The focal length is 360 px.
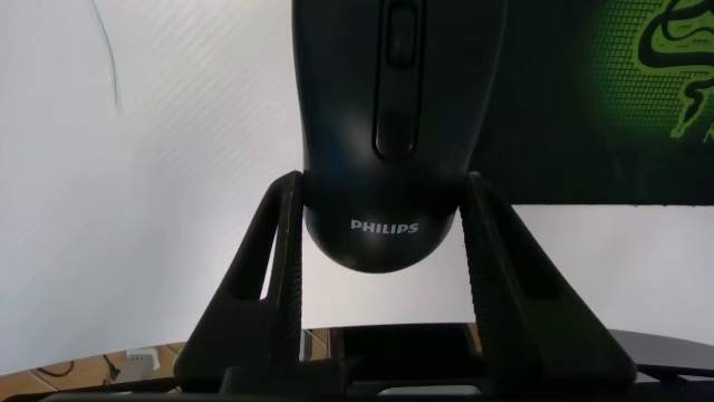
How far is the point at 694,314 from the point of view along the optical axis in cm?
33.8

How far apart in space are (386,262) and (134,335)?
0.262 m

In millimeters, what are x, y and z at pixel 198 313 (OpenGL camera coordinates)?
(-118, -88, -280)

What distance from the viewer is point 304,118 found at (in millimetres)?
106

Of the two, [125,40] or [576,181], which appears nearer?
[125,40]

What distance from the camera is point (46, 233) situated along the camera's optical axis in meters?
0.240

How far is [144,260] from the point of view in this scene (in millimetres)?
255

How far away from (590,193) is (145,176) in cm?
31.5

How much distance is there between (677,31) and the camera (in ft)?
0.730

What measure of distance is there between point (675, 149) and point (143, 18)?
0.360 m

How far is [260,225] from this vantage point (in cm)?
9.9

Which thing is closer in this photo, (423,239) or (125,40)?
(423,239)

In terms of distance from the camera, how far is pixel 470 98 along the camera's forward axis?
0.318 ft

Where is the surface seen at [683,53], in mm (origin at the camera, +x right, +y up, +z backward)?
(214, 94, -229)

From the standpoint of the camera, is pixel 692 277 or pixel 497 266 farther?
pixel 692 277

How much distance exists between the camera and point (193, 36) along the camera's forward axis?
0.199m

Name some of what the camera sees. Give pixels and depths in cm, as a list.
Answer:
- mouse (384, 133): 9.7 cm

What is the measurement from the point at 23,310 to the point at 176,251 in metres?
0.126
